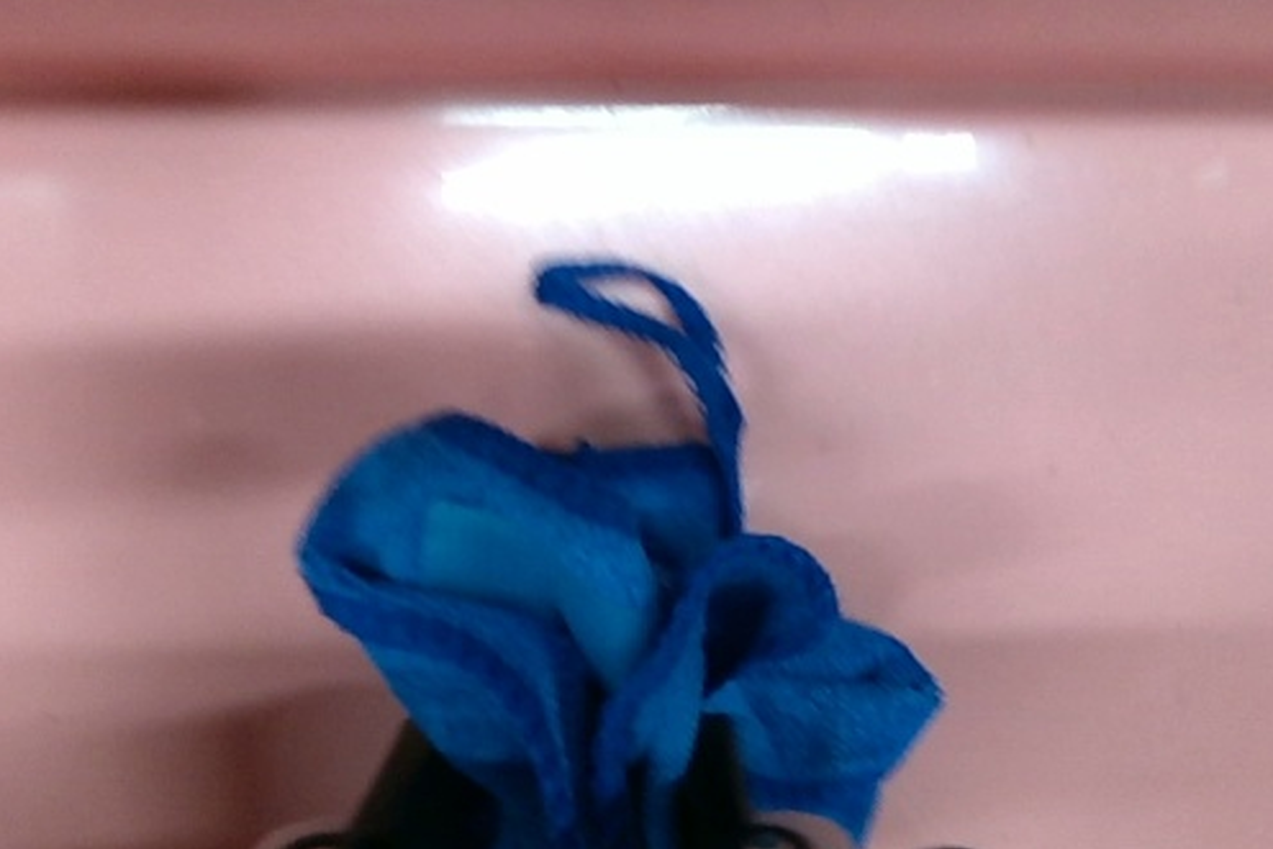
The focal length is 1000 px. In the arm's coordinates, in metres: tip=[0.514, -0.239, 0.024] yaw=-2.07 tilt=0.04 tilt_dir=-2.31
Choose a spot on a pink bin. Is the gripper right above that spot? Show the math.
Pink bin: at (1022, 109)
Where the gripper would land: (567, 768)
Gap right in the picture ≈ 0.081 m
Gap up in the picture ≈ 0.109 m
Picture right, in the arm's axes = (cos(yaw), sin(yaw)) = (cos(-2.07), sin(-2.07)) = (-0.479, -0.878)
Picture up, in the arm's axes = (-sin(yaw), cos(yaw)) = (0.878, -0.479)
Move = gap right × picture right + gap up × picture up = 0.081 × (-0.479, -0.878) + 0.109 × (0.878, -0.479) = (0.057, -0.123) m
New position = tip + move = (0.514, -0.239) + (0.057, -0.123) = (0.571, -0.362) m
Length of the move = √(0.057² + (-0.123)²) = 0.136 m
Lined up (within 0.02 m)? 0.136 ≥ 0.02, so no
